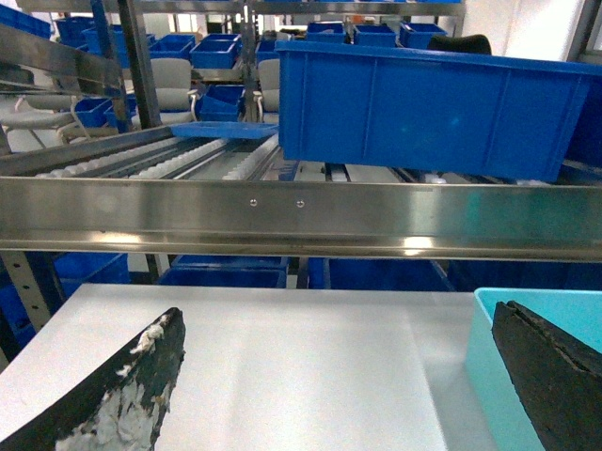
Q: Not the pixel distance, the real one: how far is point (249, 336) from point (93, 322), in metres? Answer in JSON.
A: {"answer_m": 0.226}
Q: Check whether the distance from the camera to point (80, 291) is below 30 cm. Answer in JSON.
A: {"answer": false}
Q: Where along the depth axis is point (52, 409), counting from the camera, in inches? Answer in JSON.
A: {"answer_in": 2.6}
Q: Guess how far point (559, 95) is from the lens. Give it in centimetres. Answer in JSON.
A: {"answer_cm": 55.6}
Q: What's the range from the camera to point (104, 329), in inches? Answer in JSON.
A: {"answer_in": 20.1}
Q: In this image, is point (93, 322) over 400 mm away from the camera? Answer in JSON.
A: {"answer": true}
